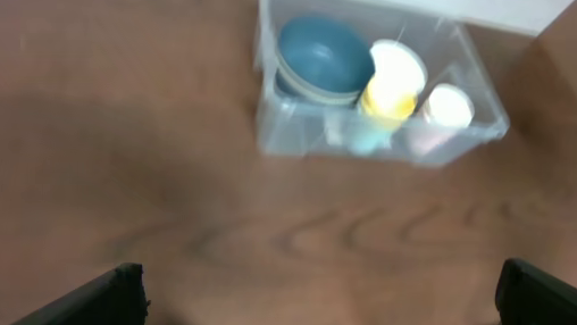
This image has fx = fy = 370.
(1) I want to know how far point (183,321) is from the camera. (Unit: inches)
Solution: 16.4
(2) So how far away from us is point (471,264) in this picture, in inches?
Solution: 22.0
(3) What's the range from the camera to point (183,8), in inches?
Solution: 26.1
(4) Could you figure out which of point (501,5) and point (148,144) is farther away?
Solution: point (501,5)
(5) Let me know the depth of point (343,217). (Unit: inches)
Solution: 21.2
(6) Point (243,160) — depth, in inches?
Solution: 21.3
